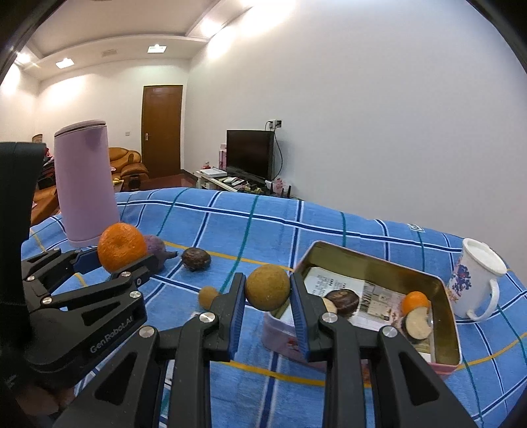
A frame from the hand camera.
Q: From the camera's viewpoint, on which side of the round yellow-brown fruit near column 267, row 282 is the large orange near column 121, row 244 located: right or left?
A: Left
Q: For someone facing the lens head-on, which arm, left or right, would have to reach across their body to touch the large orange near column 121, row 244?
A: Left
